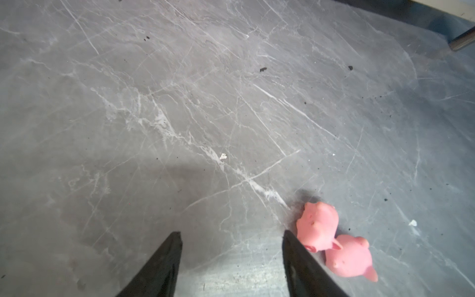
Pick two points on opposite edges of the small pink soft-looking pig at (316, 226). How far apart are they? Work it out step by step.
Real span ≈ 3.5 cm
Edges: (297, 228), (337, 224)
Span in the image = √((337 - 297)² + (228 - 224)²) = 40 px
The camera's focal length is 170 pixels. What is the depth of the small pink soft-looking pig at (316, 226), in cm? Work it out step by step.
Depth = focal length · real span / span in the image = 170 · 3.5 / 40 = 14.9 cm
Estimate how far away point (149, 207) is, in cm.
14.5
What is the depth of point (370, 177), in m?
0.21
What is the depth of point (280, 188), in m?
0.18
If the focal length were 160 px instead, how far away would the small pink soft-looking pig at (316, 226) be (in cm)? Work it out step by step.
Depth = focal length · real span / span in the image = 160 · 3.5 / 40 = 14.0 cm
